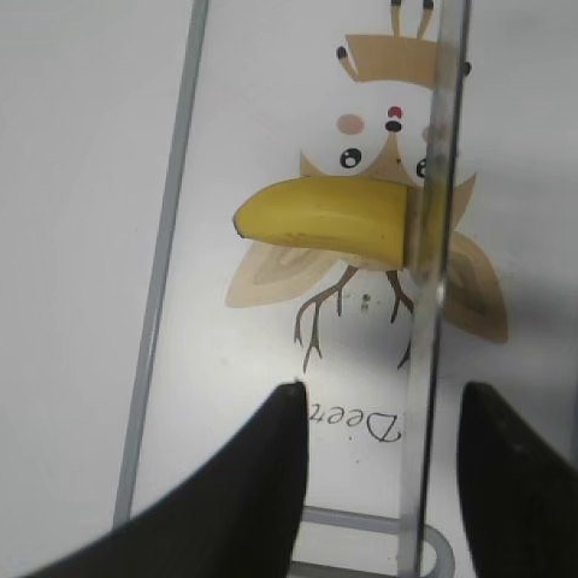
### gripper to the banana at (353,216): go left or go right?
Left.

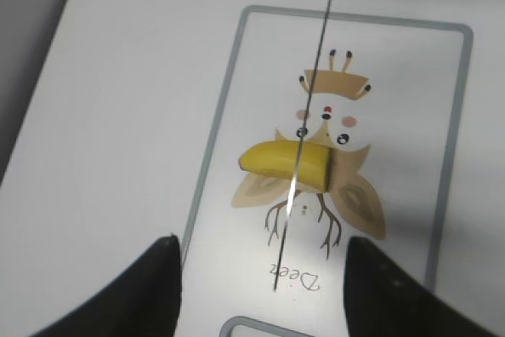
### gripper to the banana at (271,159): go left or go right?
Right.

